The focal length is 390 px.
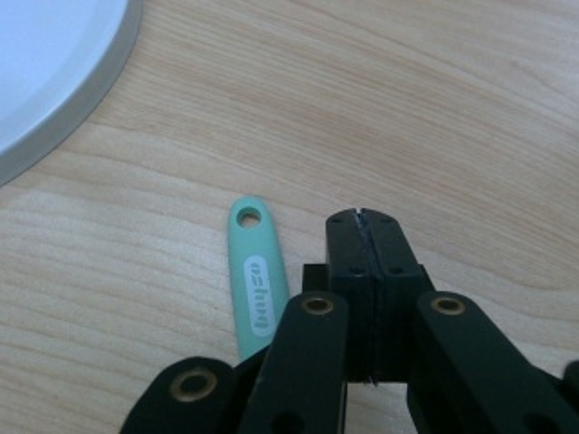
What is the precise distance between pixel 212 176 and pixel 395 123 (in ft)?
0.24

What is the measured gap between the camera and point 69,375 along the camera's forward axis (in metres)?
0.12

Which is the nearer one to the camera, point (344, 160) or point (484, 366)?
point (484, 366)

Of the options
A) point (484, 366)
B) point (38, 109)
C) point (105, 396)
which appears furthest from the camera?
point (38, 109)

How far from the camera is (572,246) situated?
0.432 ft

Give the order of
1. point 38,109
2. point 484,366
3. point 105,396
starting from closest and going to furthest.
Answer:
point 484,366 < point 105,396 < point 38,109

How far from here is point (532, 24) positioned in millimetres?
173

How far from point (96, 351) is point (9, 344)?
0.03m

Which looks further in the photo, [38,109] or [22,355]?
[38,109]

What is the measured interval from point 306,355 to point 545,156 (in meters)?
0.14

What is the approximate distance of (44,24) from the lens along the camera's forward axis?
0.524 ft

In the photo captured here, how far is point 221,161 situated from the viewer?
0.15m

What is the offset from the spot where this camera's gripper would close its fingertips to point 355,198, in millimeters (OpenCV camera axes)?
(5, -13, 30)

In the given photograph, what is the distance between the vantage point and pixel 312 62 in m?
0.17

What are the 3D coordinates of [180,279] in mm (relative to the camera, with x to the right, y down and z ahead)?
(-35, 20, 131)

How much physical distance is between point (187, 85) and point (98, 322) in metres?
0.09

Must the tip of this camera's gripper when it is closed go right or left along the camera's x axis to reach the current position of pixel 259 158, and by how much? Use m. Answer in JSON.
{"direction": "left", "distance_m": 0.030}

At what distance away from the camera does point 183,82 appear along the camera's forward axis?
162mm

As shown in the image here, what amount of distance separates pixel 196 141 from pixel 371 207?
0.07 meters

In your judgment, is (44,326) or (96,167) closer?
(44,326)

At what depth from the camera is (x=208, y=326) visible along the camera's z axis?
0.12 metres

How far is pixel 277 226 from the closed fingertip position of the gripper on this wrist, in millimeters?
35

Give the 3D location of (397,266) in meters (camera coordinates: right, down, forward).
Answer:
(0.022, 0.010, 0.078)

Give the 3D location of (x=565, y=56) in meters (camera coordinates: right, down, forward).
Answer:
(0.124, -0.072, 0.165)

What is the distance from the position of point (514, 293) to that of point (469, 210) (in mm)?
32

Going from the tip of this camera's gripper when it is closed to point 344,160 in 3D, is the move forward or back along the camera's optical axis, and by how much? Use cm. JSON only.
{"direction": "forward", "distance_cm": 3.5}

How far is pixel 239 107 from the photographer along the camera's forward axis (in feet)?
0.51
